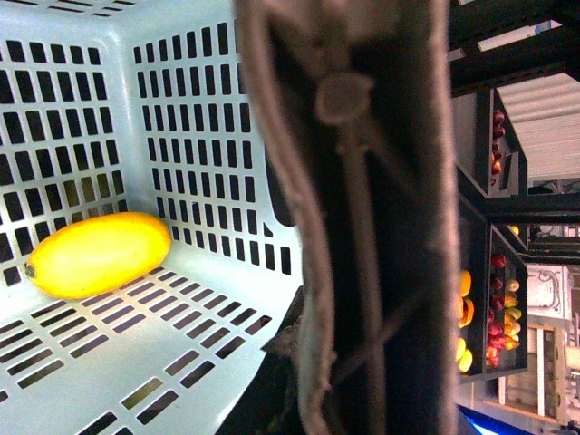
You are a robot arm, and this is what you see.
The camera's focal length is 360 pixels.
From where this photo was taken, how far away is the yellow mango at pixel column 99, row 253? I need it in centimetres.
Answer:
26.9 cm
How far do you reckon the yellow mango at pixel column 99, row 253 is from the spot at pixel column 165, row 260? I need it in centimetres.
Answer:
6.5 cm
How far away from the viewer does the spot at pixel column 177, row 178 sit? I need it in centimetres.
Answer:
31.3 cm
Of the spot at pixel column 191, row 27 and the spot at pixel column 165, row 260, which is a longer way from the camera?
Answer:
the spot at pixel column 165, row 260
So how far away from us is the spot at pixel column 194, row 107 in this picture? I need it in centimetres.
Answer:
28.2 cm
